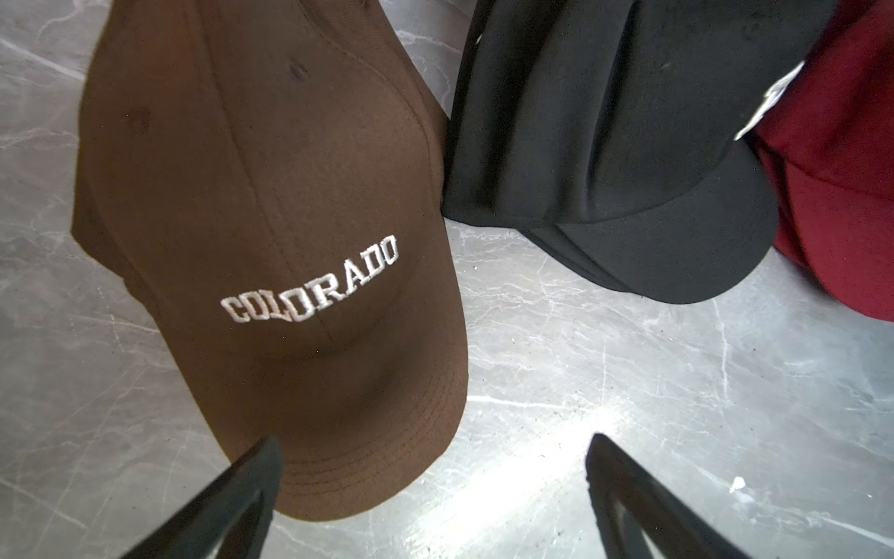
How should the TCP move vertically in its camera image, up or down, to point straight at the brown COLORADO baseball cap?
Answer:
Up
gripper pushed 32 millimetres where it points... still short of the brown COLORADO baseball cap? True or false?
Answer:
True
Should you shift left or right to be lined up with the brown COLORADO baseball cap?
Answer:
Left
